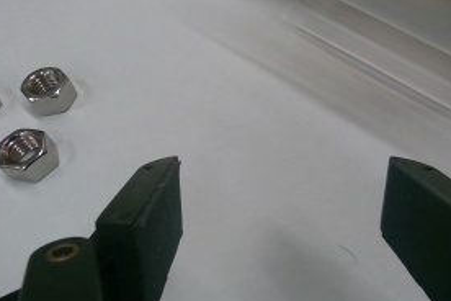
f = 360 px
The real width of the large hex nut @ (49, 90) is roughly 20 millimeters.
The depth of the large hex nut @ (49, 90) is 180 millimeters.
